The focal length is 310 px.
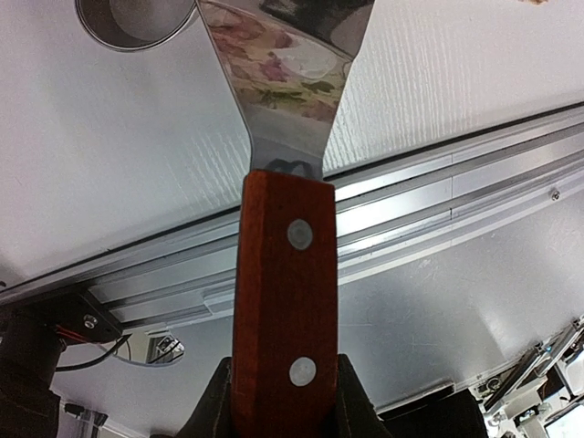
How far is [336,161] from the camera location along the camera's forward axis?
0.195m

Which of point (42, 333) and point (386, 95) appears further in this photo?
point (42, 333)

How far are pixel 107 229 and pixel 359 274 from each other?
0.197m

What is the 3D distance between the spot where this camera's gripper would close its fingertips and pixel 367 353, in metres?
0.271

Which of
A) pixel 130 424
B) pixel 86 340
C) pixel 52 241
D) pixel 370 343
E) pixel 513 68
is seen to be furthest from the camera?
pixel 130 424

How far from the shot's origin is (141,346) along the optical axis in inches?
10.90

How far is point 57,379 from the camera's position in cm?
33.3

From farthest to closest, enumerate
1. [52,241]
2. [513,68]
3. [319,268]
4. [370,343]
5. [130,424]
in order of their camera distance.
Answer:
[130,424] → [370,343] → [52,241] → [513,68] → [319,268]

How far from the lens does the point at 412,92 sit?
0.171 m

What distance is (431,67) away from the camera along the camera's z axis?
0.532ft

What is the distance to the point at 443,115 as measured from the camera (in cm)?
18.1

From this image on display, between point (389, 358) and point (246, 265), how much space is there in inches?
13.75

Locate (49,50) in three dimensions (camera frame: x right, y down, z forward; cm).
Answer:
(-13.8, -9.6, 13.0)

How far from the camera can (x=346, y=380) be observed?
7.5 centimetres

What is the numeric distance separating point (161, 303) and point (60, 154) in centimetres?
14.2

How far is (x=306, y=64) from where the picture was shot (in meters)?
0.101

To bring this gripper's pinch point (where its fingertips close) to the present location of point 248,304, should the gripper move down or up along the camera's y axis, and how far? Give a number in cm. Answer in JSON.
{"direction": "up", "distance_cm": 3.3}

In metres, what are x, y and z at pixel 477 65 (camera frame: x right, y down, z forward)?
(0.127, -0.097, 0.161)

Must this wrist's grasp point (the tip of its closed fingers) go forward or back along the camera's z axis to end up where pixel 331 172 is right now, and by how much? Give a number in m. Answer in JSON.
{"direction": "forward", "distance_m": 0.106}

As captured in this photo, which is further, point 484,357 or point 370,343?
point 484,357

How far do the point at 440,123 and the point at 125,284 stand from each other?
0.264 metres

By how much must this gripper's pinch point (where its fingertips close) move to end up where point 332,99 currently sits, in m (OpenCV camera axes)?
(0.017, -0.093, 0.014)

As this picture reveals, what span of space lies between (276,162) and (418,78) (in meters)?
0.123

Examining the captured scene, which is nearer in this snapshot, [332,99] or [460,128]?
[332,99]

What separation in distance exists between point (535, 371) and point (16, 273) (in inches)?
39.89

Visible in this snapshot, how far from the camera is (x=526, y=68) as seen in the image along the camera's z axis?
0.161m

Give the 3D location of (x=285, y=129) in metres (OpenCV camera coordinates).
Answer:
(0.000, -0.029, 0.103)
